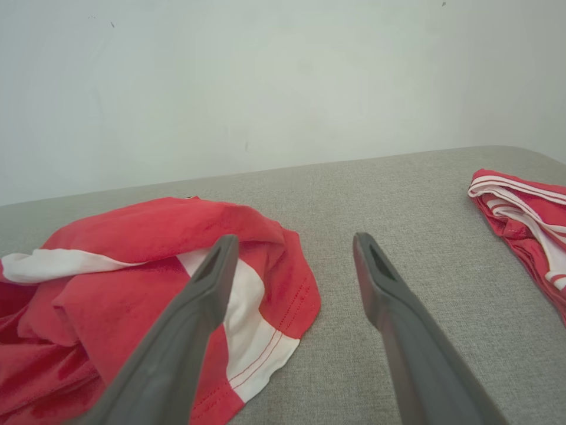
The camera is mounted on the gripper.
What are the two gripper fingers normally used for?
Grasping and holding objects
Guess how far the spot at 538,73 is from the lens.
I'd estimate 514 mm.
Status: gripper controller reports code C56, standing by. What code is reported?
C56
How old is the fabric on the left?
Can't tell from the photo
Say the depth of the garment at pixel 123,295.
About 159 mm from the camera.
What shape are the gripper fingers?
They are long and narrow, tapering toward their tips.
